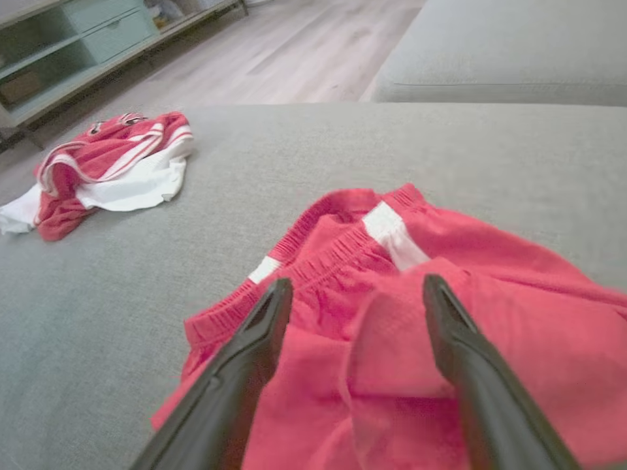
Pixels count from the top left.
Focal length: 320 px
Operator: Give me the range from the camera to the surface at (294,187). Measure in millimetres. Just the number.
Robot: 312
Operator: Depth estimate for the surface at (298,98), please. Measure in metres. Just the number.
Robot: 1.459
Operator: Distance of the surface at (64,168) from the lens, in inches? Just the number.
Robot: 14.9
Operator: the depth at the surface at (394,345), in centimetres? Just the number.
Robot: 12.1
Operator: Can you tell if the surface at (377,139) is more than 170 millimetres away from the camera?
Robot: yep
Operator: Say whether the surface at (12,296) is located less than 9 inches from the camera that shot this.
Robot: nope
